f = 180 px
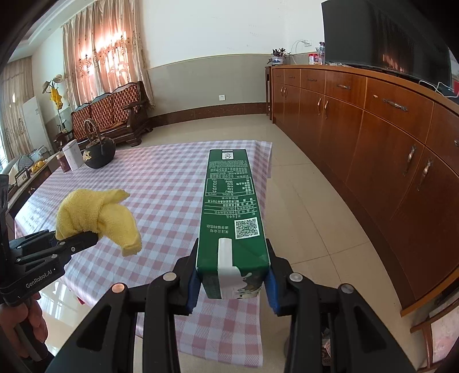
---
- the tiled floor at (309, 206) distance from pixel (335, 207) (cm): 16.7
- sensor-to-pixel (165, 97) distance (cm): 222.9
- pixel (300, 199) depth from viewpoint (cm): 97.7
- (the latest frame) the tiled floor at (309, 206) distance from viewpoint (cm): 92.2
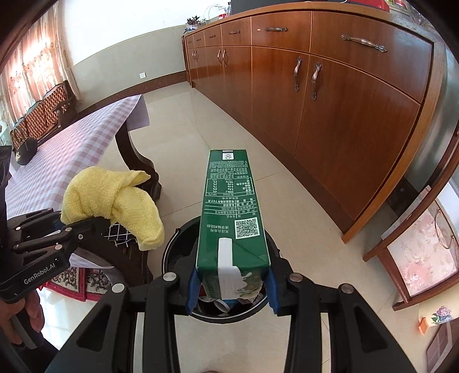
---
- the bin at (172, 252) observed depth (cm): 36.2
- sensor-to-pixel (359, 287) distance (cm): 45.4
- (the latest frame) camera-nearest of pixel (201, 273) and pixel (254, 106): pixel (201, 273)
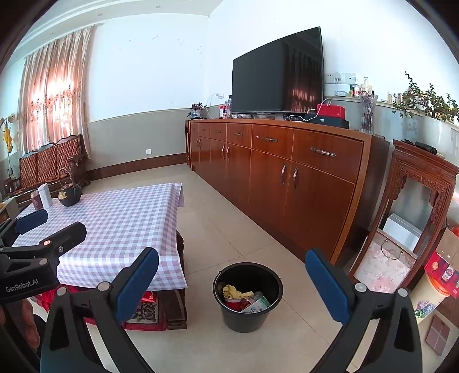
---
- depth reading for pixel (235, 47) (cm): 166.7
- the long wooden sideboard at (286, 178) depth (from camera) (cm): 94.9
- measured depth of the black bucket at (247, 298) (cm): 61.2
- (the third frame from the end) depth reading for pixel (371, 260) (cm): 60.2
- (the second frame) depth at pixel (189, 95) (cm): 171.0
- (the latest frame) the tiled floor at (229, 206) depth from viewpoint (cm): 160.7
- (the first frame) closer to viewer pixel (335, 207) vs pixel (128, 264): pixel (128, 264)
